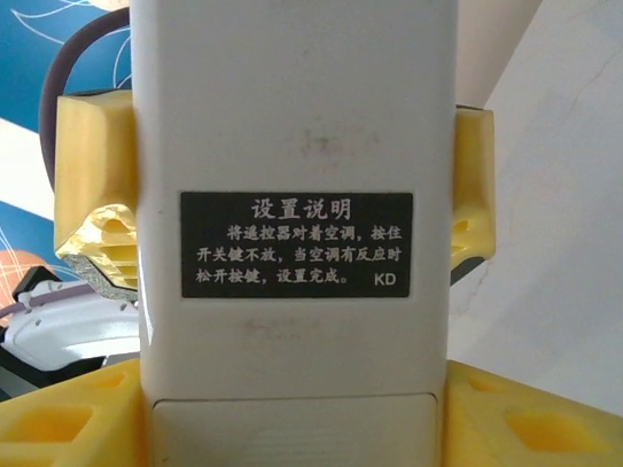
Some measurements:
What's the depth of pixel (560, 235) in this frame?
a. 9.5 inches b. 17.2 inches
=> b
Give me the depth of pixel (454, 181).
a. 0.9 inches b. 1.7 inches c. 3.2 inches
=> c
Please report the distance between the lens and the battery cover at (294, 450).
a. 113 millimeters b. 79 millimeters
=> b
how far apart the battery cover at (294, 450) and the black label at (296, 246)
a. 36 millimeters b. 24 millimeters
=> a
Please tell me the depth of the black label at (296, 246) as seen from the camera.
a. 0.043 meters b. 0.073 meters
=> b
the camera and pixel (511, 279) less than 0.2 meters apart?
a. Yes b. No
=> b
